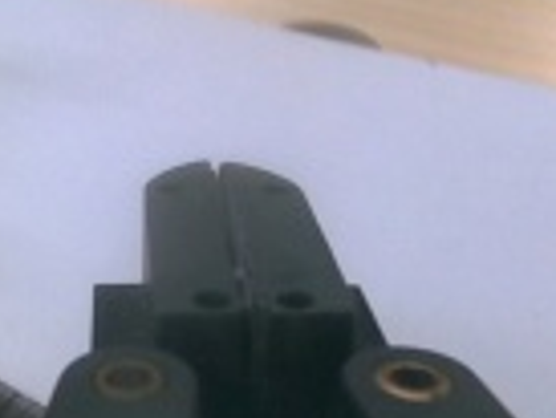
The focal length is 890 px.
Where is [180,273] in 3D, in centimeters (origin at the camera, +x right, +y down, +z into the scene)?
(-1.0, 0.6, 8.4)

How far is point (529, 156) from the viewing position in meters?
0.27

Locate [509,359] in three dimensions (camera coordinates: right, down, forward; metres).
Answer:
(0.052, 0.034, 0.214)

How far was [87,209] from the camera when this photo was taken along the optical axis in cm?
24.6

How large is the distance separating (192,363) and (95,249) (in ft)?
0.53

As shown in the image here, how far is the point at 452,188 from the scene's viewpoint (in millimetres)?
258

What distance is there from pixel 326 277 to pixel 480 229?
0.17 m

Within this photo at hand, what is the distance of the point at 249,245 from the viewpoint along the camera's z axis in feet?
0.29

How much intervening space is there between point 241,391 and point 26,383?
0.14 metres

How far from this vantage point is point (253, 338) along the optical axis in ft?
0.26

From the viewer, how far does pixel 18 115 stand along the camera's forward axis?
0.28m

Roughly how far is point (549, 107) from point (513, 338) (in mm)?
98

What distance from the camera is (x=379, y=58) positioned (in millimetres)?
308

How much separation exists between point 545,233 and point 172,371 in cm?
19.1

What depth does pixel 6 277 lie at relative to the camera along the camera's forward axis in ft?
0.74

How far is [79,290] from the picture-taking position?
0.732 ft

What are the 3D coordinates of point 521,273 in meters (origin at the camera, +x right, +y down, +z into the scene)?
(0.060, 0.016, 0.234)
